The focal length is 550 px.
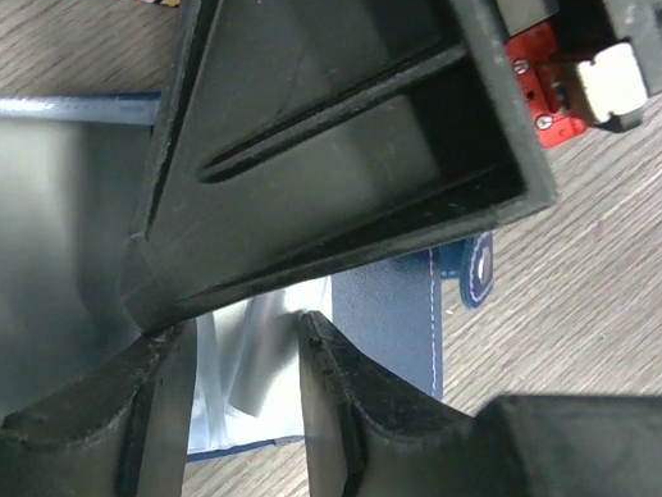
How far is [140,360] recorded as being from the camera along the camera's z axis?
0.326ft

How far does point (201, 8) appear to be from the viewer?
0.082 m

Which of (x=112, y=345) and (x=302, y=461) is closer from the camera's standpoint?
(x=112, y=345)

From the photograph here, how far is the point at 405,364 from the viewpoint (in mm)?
179

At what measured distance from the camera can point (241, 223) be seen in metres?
0.098

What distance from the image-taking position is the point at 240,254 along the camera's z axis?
10.0 cm

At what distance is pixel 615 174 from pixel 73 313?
18.5 centimetres

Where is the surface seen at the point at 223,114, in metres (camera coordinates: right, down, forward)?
(-0.018, -0.022, 0.092)

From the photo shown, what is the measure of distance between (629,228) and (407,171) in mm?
155

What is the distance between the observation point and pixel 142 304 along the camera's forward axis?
10.8 centimetres

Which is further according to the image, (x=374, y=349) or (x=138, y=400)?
(x=374, y=349)

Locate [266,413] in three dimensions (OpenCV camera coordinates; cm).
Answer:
(-1.9, 4.8, 16.1)

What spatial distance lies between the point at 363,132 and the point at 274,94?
0.61 inches

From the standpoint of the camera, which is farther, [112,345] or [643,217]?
[643,217]

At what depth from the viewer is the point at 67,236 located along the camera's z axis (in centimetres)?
13.2

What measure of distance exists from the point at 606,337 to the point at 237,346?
13.9 centimetres

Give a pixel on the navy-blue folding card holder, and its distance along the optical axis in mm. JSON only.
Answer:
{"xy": [18, 267], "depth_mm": 128}

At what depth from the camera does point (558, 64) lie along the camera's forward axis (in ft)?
0.284
